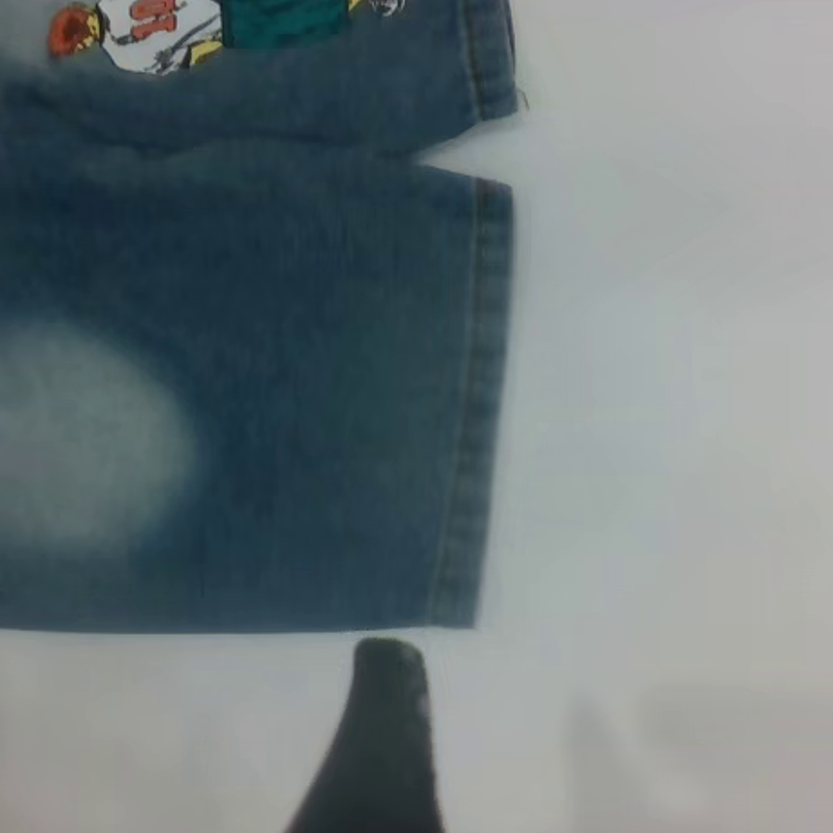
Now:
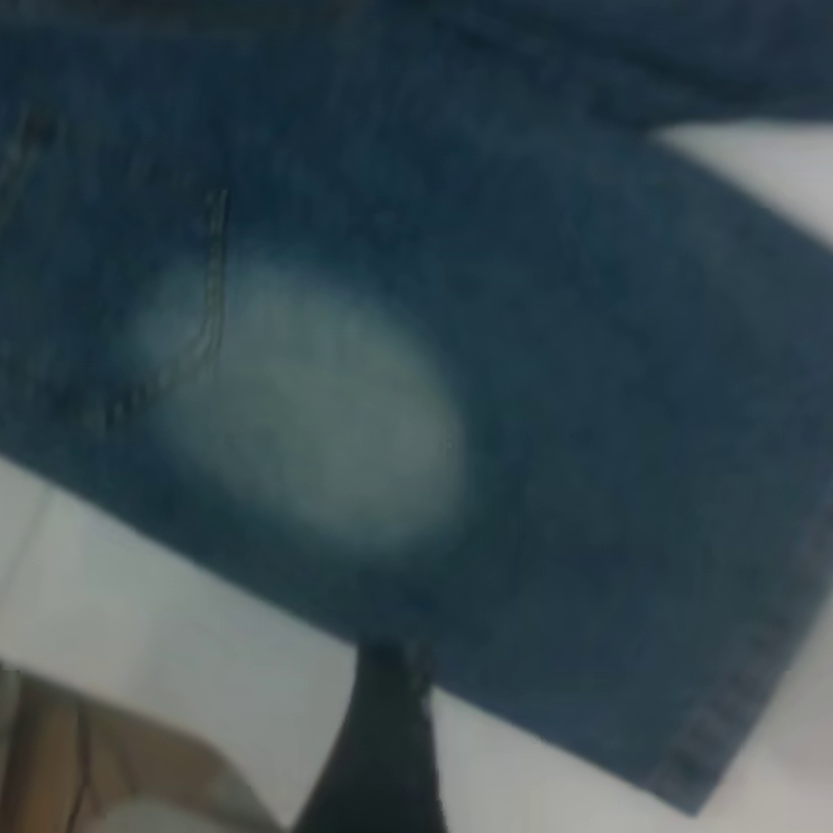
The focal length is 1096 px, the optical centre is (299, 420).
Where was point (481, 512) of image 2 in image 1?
[140, 520]
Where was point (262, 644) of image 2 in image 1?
out of view
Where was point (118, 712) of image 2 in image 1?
out of view
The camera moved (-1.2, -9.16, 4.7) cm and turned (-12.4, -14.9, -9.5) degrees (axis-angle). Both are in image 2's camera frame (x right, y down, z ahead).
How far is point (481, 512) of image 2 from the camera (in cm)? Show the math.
Same point in image 1: (140, 520)
Lens distortion: small
With the camera's turn undone = (140, 520) rotated by (12.4, 14.9, 9.5) degrees = (432, 278)
Disparity in y = 278 − 512 = -234 px
Pixels from centre = 278 − 420 = -142 px
Depth = (focal length × move down − pixels from centre × move ahead) / disparity = (1096 × (-9.16) − (-142) × 4.7) / (-234) = (-10039.36 − (-667.4)) / (-234) = -9371.96 / (-234) = 40.1 cm
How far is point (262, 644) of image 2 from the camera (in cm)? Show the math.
Same point in image 1: out of view, so can't triangulate
Depth by eye ≈ 44.5 cm
